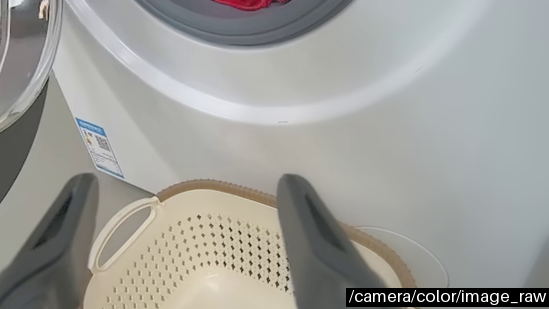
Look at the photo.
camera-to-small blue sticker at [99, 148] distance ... 0.69 metres.
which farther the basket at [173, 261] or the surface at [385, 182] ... The basket at [173, 261].
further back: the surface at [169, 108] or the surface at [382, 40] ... The surface at [169, 108].
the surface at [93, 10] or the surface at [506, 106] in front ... The surface at [506, 106].
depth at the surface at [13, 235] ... 0.64 metres.
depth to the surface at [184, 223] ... 0.55 metres.
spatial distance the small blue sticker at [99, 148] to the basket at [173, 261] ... 0.25 metres.
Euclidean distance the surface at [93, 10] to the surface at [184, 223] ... 0.28 metres.
